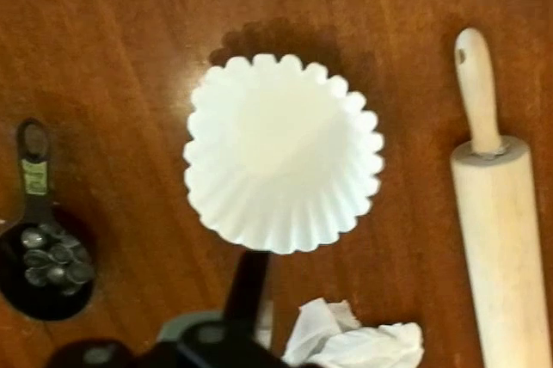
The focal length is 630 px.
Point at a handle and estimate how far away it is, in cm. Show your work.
Location: (470, 52)
Edge pixels: (466, 29), (491, 157)
Size in pixels = √((491 - 466)² + (157 - 29)²) = 130 px
Real size ≈ 9.5 cm
Depth = focal length × real size / size in pixels = 630 × 9.5 / 130 = 46.0 cm
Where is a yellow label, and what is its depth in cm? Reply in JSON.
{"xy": [33, 169], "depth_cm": 46.0}
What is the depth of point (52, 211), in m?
0.483
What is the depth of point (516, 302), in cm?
50.6
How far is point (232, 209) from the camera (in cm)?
48.6
